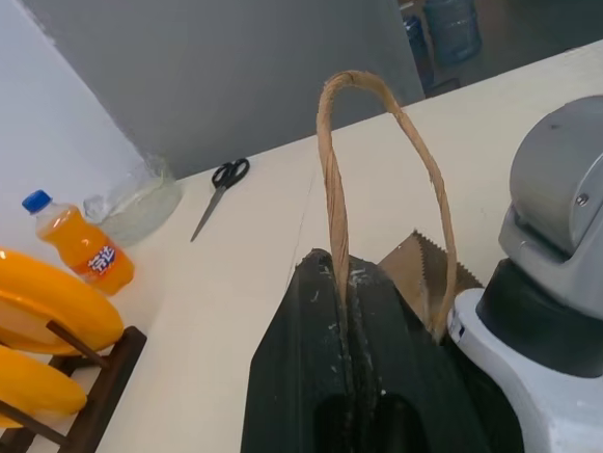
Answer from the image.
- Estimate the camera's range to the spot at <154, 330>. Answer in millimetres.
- about 426 mm
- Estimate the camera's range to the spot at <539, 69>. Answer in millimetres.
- about 465 mm
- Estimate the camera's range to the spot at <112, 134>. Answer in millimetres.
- about 719 mm
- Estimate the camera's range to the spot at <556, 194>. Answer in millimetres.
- about 131 mm
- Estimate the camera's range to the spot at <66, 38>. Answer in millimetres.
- about 650 mm
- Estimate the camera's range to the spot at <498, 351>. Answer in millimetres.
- about 148 mm
